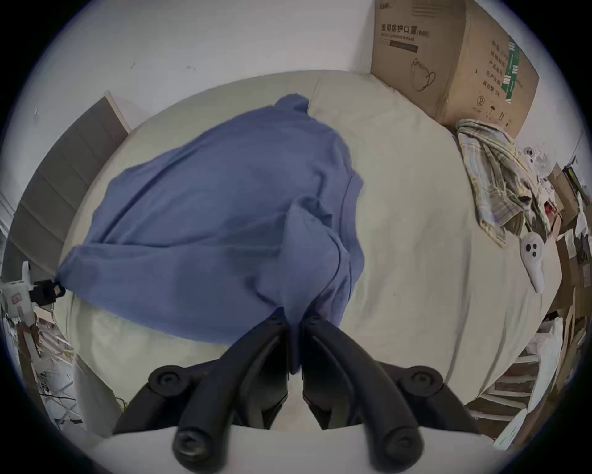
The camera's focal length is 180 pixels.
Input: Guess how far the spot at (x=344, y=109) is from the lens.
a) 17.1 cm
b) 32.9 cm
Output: b
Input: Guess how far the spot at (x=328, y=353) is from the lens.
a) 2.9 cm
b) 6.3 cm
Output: b
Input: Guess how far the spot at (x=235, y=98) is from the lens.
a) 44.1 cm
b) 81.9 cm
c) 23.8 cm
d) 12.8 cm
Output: a
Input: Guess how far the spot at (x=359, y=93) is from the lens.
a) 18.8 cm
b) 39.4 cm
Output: b
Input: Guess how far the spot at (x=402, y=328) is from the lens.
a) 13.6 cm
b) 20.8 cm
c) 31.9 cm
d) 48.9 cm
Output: a
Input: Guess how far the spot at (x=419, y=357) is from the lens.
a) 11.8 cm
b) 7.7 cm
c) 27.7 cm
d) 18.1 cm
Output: a
